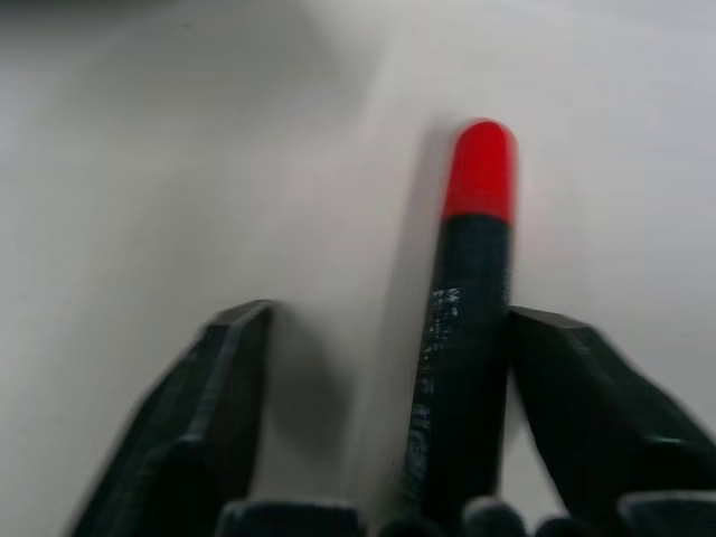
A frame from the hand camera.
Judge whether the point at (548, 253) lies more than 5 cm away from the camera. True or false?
true
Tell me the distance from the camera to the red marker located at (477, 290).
It's about 9.3 cm away.
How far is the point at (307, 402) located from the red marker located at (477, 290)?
Straight line: 4.4 cm.
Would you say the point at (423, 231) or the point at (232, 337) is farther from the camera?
The farther one is the point at (423, 231).
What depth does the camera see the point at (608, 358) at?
7.0 cm from the camera.
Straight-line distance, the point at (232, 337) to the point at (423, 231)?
Roughly 6.1 cm.
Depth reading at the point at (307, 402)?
That's 9.8 cm.
